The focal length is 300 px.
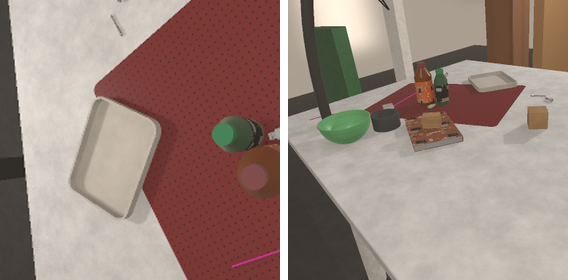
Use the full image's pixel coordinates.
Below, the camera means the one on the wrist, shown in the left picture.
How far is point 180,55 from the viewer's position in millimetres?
568

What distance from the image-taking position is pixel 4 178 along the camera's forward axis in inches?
65.97

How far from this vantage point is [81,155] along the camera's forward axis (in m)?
0.71

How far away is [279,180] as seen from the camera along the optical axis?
34.5 centimetres

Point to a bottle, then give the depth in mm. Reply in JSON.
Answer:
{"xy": [238, 134], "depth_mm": 389}

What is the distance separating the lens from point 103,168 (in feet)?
2.22

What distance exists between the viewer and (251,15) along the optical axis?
48.9cm

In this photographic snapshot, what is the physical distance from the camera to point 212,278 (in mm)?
535

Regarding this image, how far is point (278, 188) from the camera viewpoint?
0.35 metres
